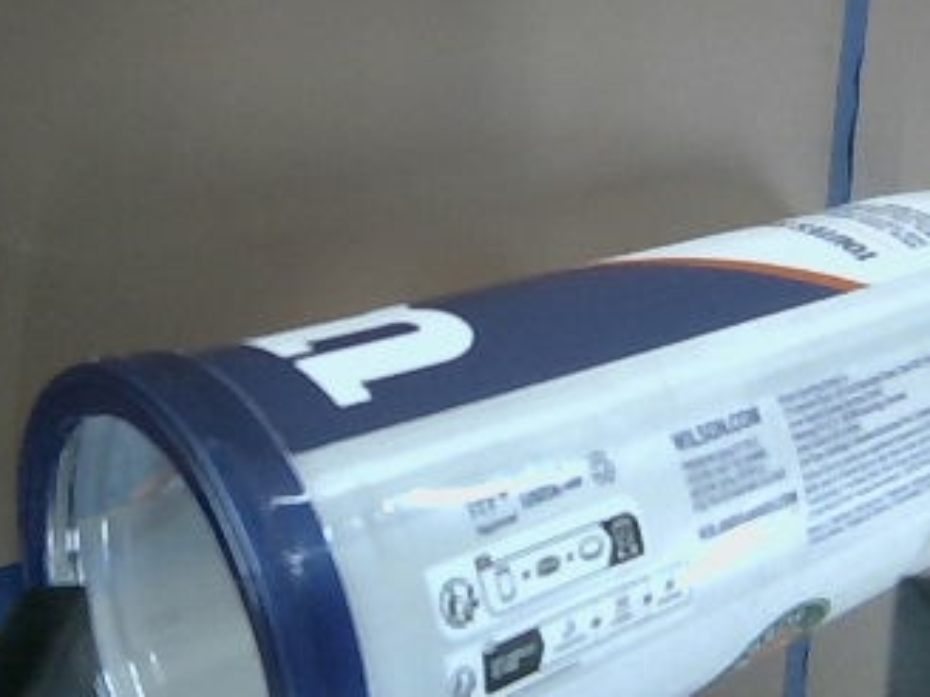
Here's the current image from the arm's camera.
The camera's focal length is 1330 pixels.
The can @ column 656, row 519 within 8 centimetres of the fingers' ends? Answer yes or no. yes
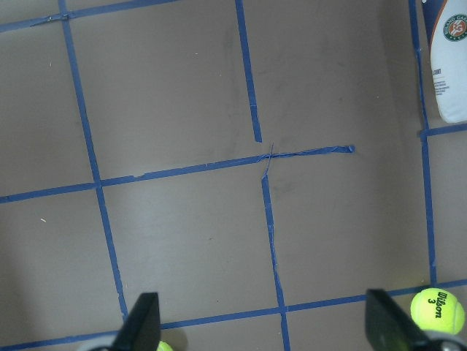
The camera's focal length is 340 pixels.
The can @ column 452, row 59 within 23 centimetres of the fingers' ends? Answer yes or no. no
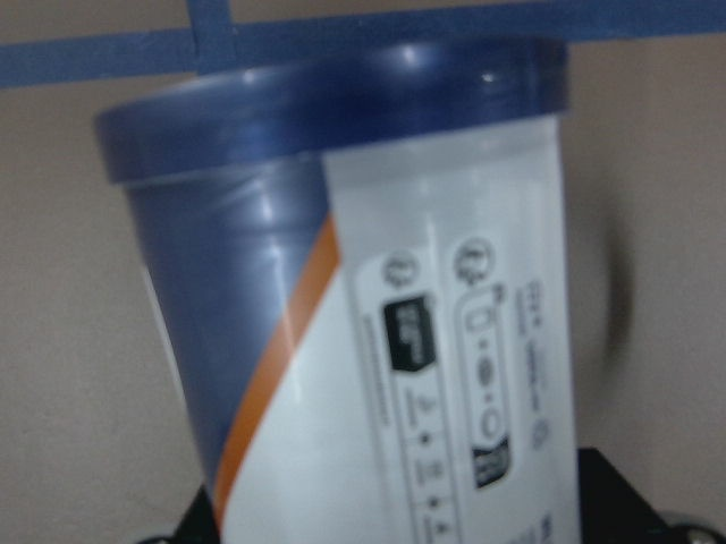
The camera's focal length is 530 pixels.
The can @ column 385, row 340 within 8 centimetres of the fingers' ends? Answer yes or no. no
